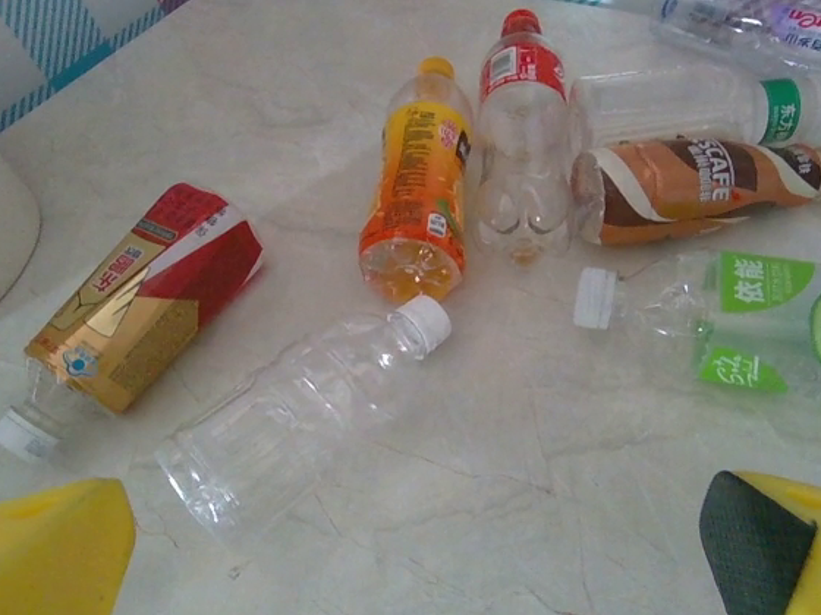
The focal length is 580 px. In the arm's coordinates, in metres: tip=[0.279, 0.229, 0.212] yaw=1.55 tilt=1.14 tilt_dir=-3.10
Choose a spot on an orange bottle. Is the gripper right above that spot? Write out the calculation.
Orange bottle: at (418, 185)
Spot straight below the gripper: below the image
Error right in the image ≈ -0.015 m
Error up in the image ≈ 0.231 m
Image right, in the arm's axes = (cos(yaw), sin(yaw)) = (cos(1.55), sin(1.55)) = (0.021, 1.000)
Image up, in the arm's axes = (-sin(yaw), cos(yaw)) = (-1.000, 0.021)
Move = error right · image right + error up · image up = -0.015 · (0.021, 1.000) + 0.231 · (-1.000, 0.021) = (-0.231, -0.010) m
Goal = tip + move = (0.279, 0.229) + (-0.231, -0.010) = (0.048, 0.219) m
Distance to move = √((-0.231)² + (-0.010)²) = 0.231 m
Lined up (within 0.02 m)? 0.231 ≥ 0.02, so no
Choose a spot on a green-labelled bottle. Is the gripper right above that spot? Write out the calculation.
Green-labelled bottle: at (767, 333)
Spot straight below the gripper: below the image
Error right in the image ≈ 0.141 m
Error up in the image ≈ 0.115 m
Image right, in the arm's axes = (cos(yaw), sin(yaw)) = (cos(1.55), sin(1.55)) = (0.021, 1.000)
Image up, in the arm's axes = (-sin(yaw), cos(yaw)) = (-1.000, 0.021)
Move = error right · image right + error up · image up = 0.141 · (0.021, 1.000) + 0.115 · (-1.000, 0.021) = (-0.112, 0.143) m
Goal = tip + move = (0.279, 0.229) + (-0.112, 0.143) = (0.167, 0.372) m
Distance to move = √((-0.112)² + 0.143²) = 0.182 m
Lined up (within 0.02 m)? 0.182 ≥ 0.02, so no
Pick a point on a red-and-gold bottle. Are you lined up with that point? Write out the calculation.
Red-and-gold bottle: at (138, 309)
Spot straight below the gripper: below the image
Error right in the image ≈ -0.177 m
Error up in the image ≈ 0.164 m
Image right, in the arm's axes = (cos(yaw), sin(yaw)) = (cos(1.55), sin(1.55)) = (0.021, 1.000)
Image up, in the arm's axes = (-sin(yaw), cos(yaw)) = (-1.000, 0.021)
Move = error right · image right + error up · image up = -0.177 · (0.021, 1.000) + 0.164 · (-1.000, 0.021) = (-0.168, -0.174) m
Goal = tip + move = (0.279, 0.229) + (-0.168, -0.174) = (0.111, 0.055) m
Distance to move = √((-0.168)² + (-0.174)²) = 0.242 m
Lined up (within 0.02 m)? 0.242 ≥ 0.02, so no
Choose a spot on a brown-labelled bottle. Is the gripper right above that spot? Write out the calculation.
Brown-labelled bottle: at (708, 189)
Spot straight below the gripper: below the image
Error right in the image ≈ 0.146 m
Error up in the image ≈ 0.211 m
Image right, in the arm's axes = (cos(yaw), sin(yaw)) = (cos(1.55), sin(1.55)) = (0.021, 1.000)
Image up, in the arm's axes = (-sin(yaw), cos(yaw)) = (-1.000, 0.021)
Move = error right · image right + error up · image up = 0.146 · (0.021, 1.000) + 0.211 · (-1.000, 0.021) = (-0.208, 0.150) m
Goal = tip + move = (0.279, 0.229) + (-0.208, 0.150) = (0.071, 0.379) m
Distance to move = √((-0.208)² + 0.150²) = 0.256 m
Lined up (within 0.02 m)? 0.256 ≥ 0.02, so no
